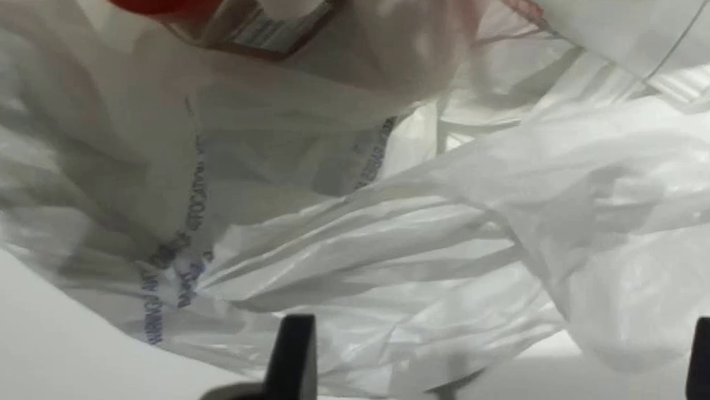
Query: Let me know the depth of the surface at <108, 341>. (in centimetres)
Result: 34.9
Query: Tell me if the surface at <123, 230> is nearer to the camera than 44 cm.
Result: yes
Query: Check which of the surface at <375, 115> and the surface at <84, 198> is farther from the camera.
Result: surface at <375, 115>
Query: Compute the depth of the surface at <208, 60> in camera coordinates. (in centimetres)
Result: 26.0
Query: Could you estimate how far the surface at <668, 290> is from the camera in centimetres?
Result: 25.6
Query: What is the direct line distance between the surface at <208, 60> and the surface at <162, 167> in centimetres?
Result: 4.6
Query: Does the surface at <162, 167> fall at a range of less than 14 cm from the camera?
Result: no
